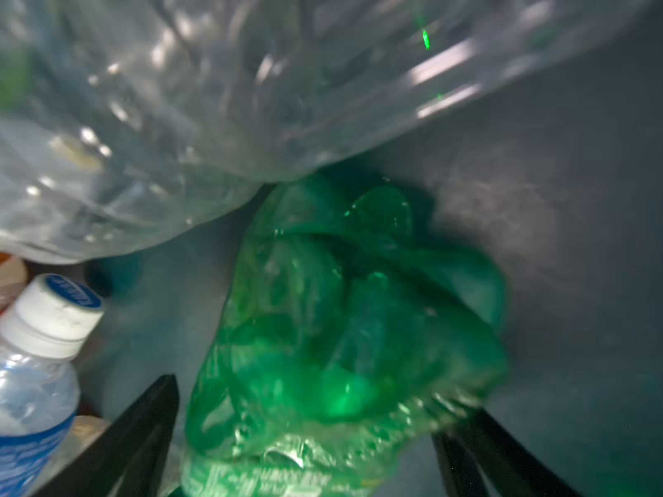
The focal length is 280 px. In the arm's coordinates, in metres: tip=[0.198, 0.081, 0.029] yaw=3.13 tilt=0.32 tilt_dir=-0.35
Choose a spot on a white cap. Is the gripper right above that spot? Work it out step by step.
White cap: at (49, 322)
Going straight down, the gripper lands at: (289, 388)
Error right in the image ≈ -0.097 m
Error up in the image ≈ 0.010 m
Image right, in the arm's axes = (cos(yaw), sin(yaw)) = (cos(3.13), sin(3.13)) = (-1.000, 0.012)
Image up, in the arm's axes = (-sin(yaw), cos(yaw)) = (-0.012, -1.000)
Move = error right · image right + error up · image up = -0.097 · (-1.000, 0.012) + 0.010 · (-0.012, -1.000) = (0.097, -0.011) m
Target = tip + move = (0.198, 0.081) + (0.097, -0.011) = (0.295, 0.070) m
Length of the move = √(0.097² + (-0.011)²) = 0.098 m
Lined up (within 0.02 m)? 0.098 ≥ 0.02, so no
